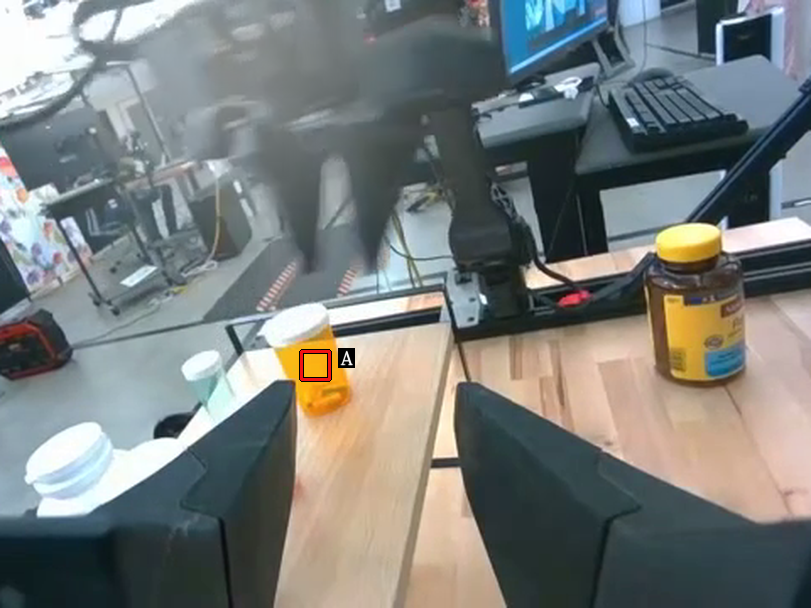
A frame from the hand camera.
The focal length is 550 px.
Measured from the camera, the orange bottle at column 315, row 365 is 36.6cm away.
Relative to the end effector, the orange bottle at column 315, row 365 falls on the left.
